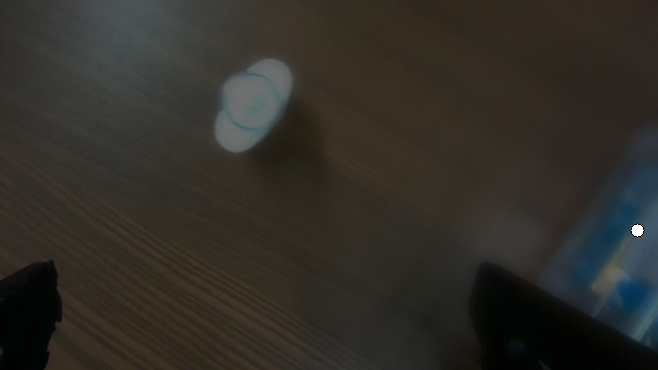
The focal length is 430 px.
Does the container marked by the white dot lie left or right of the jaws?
My answer: right.
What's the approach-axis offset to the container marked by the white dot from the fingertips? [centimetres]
17.7 centimetres or so.
